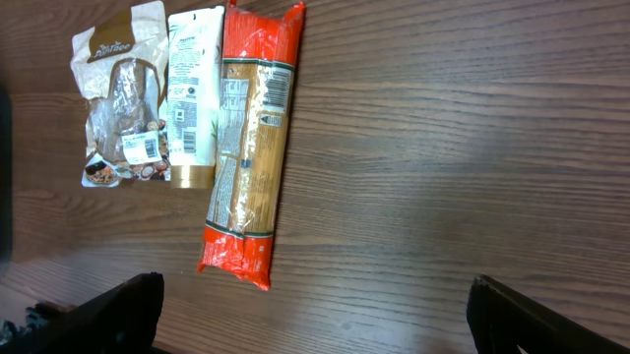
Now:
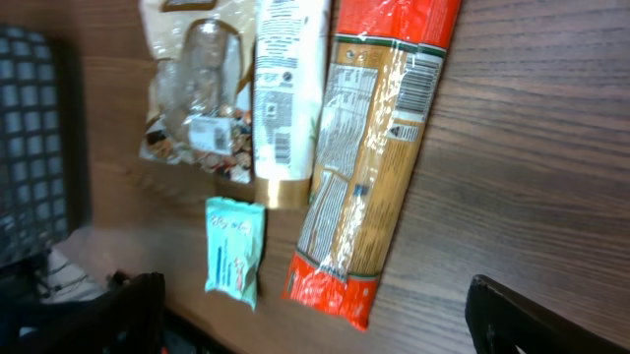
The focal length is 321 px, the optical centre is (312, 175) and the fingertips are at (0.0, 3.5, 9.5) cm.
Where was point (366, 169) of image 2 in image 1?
[248, 147]
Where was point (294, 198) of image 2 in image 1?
[202, 179]
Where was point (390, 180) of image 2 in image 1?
[266, 155]
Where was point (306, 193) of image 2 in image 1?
[211, 177]
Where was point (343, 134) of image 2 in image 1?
[232, 127]
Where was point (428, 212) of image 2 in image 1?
[300, 180]
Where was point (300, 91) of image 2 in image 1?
[202, 101]
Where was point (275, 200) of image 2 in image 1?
[187, 181]
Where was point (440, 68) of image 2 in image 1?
[292, 78]
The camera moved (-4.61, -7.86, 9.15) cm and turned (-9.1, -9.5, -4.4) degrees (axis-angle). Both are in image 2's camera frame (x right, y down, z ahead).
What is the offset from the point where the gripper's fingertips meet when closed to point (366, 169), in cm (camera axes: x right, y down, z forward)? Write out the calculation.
Same point in image 1: (248, 147)
Lens distortion: small
With the camera's turn undone = (248, 147) rotated by (9.1, 9.5, 4.4) degrees = (305, 93)
Parallax in y = 93 - 169 = -76 px
Pixels from centre = 93 - 175 = -82 px
Depth = (focal length · move down - pixels from centre · move ahead) / parallax = (321 · (-7.86) - (-82) · 9.15) / (-76) = (-2523.06 - (-750.3)) / (-76) = -1772.76 / (-76) = 23.3 cm
Right of the camera = (x - centre x) · depth / focal length = (366 - 312) · 23.3 / 321 = 3.9 cm
Down from the camera = (y - centre y) · depth / focal length = (169 - 175) · 23.3 / 321 = -0.4 cm
Offset = (right, down, depth) - fingertips = (3.9, -0.4, 23.3) - (0.0, 3.5, 9.5) = (3.9, -3.9, 13.8) cm
Between the fingers? no
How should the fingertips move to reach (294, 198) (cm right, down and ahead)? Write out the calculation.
Same point in image 1: (202, 179)
Lens distortion: small
With the camera's turn undone = (202, 179) rotated by (9.1, 9.5, 4.4) degrees = (260, 122)
Parallax in y = 122 - 198 = -76 px
Pixels from centre = 122 - 175 = -53 px
Depth = (focal length · move down - pixels from centre · move ahead) / parallax = (321 · (-7.86) - (-53) · 9.15) / (-76) = (-2523.06 - (-484.95)) / (-76) = -2038.11 / (-76) = 26.8 cm
Right of the camera = (x - centre x) · depth / focal length = (294 - 312) · 26.8 / 321 = -1.5 cm
Down from the camera = (y - centre y) · depth / focal length = (198 - 175) · 26.8 / 321 = 1.9 cm
Offset = (right, down, depth) - fingertips = (-1.5, 1.9, 26.8) - (0.0, 3.5, 9.5) = (-1.5, -1.6, 17.3) cm
Between the fingers? no
